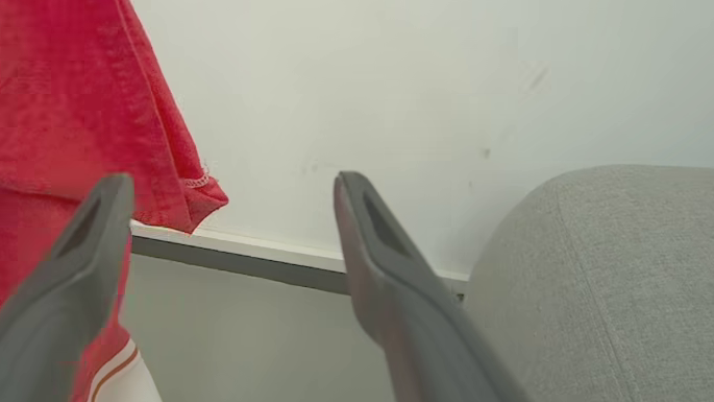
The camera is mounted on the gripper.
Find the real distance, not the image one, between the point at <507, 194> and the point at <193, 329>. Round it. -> ~44cm
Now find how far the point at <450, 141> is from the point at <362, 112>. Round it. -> That's roughly 10cm.
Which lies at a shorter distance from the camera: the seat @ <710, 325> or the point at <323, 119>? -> Going with the seat @ <710, 325>.
